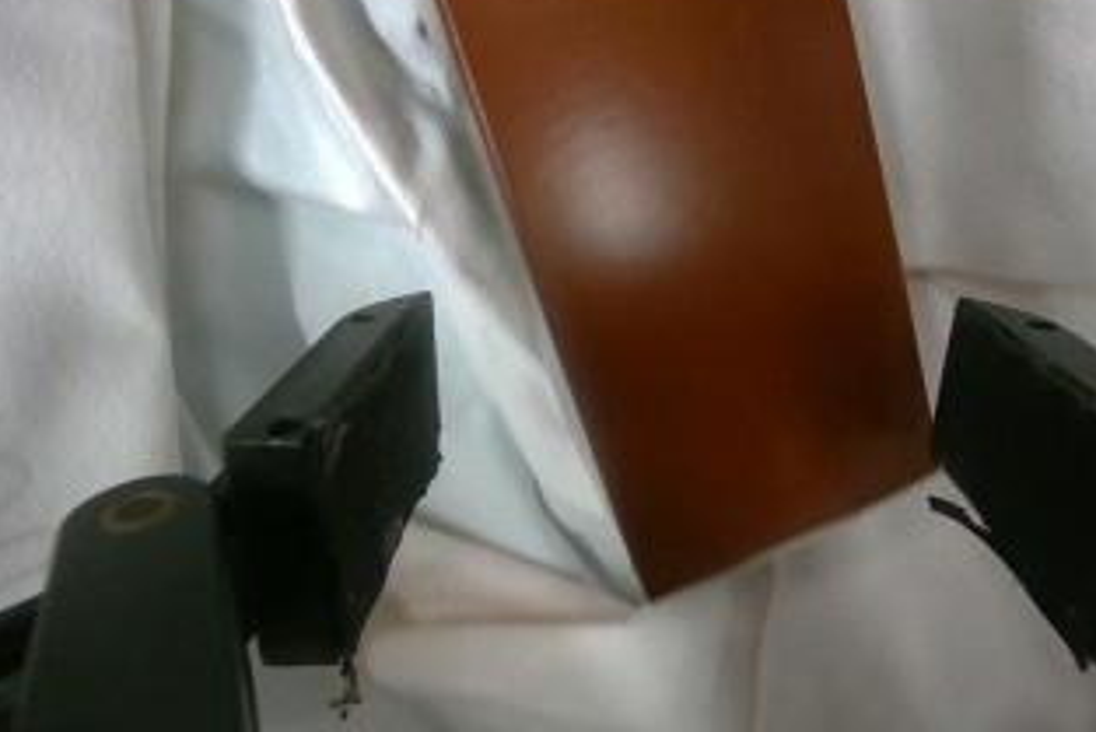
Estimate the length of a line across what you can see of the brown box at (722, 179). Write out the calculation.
Actual size ~ 4.6 cm
Opposite edges: (524, 247), (869, 129)
Apparent size = sqrt((869 - 524)**2 + (247 - 129)**2) = 365 px
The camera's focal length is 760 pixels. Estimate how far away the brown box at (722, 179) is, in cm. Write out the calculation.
Distance from the camera = focal length * actual size / apparent size = 760 * 4.6 / 365 = 9.6 cm
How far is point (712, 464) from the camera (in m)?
0.10
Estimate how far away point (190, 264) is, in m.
0.16
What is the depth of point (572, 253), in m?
0.09
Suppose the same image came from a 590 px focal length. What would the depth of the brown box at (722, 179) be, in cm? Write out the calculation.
Distance from the camera = focal length * actual size / apparent size = 590 * 4.6 / 365 = 7.4 cm
